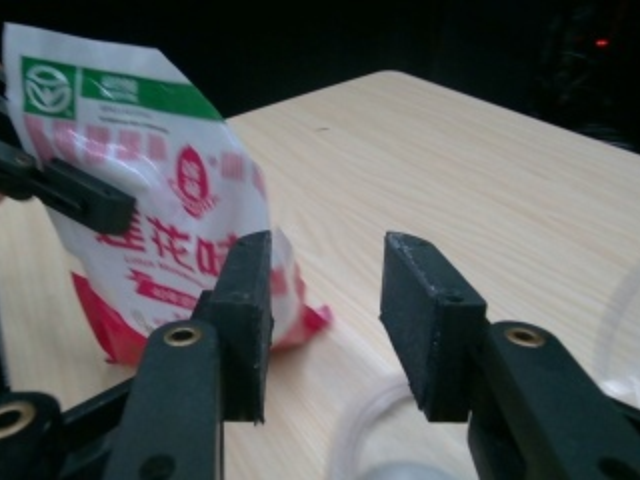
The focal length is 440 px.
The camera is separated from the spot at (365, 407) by 0.26 m.
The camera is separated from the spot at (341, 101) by 0.61 m.
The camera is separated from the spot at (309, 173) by 0.46 m.
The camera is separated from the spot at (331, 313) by 0.31 m.
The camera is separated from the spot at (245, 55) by 1.31 m.
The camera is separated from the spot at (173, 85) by 0.16 m.
